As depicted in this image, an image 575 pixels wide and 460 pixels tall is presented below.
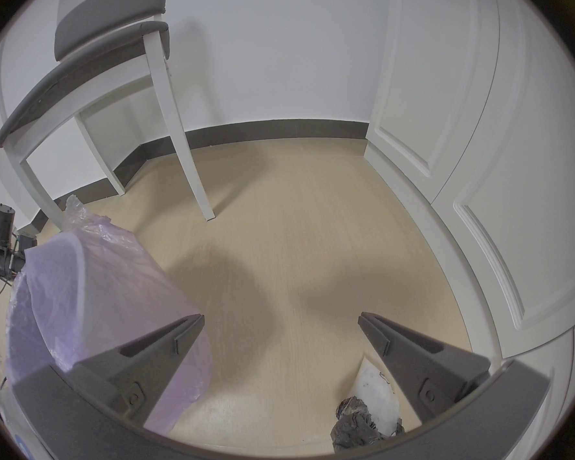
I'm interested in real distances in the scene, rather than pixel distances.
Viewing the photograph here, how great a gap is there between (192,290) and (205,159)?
558 mm

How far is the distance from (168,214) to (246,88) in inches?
23.12

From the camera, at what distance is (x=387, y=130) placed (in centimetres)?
46.1

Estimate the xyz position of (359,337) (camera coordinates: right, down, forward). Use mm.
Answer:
(130, 190, 255)

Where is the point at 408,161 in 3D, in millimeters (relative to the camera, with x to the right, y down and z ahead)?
(347, -196, 402)

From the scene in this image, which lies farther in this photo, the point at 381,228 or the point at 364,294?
the point at 381,228

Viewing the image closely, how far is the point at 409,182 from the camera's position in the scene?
16.81 inches

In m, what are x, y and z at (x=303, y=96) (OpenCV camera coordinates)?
(0.076, -0.582, 0.614)

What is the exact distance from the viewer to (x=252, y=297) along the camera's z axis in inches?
11.82

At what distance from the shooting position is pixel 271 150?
669 millimetres

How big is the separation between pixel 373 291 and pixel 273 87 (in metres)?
0.799

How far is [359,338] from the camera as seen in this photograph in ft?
0.833

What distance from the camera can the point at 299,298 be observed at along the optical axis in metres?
0.302

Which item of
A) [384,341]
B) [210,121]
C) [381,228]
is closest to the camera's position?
[384,341]

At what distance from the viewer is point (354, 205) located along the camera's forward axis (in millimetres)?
468

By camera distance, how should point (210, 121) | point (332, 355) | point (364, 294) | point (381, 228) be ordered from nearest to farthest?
point (332, 355), point (364, 294), point (381, 228), point (210, 121)

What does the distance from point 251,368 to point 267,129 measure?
85.2 centimetres

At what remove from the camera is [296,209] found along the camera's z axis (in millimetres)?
449

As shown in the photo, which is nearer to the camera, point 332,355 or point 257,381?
point 257,381

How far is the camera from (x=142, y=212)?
437 mm

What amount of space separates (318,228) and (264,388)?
0.348 m

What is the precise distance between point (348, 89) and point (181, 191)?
2.666ft

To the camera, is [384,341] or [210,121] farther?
[210,121]
